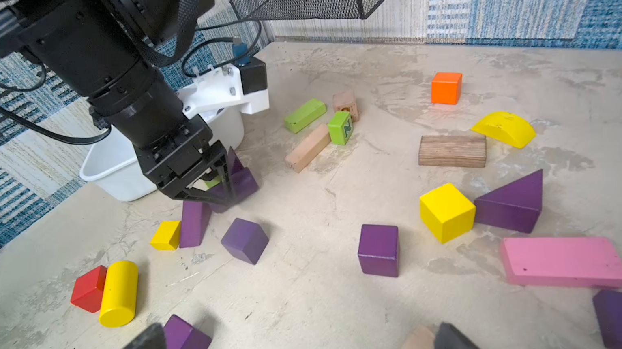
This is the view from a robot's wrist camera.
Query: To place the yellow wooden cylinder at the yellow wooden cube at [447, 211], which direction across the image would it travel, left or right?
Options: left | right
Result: right
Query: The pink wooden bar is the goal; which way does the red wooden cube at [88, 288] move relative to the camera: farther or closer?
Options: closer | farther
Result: closer
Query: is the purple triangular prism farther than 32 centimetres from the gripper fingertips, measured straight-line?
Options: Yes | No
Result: No
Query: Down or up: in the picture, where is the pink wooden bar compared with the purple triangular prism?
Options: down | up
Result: down
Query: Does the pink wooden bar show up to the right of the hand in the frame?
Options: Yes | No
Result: Yes
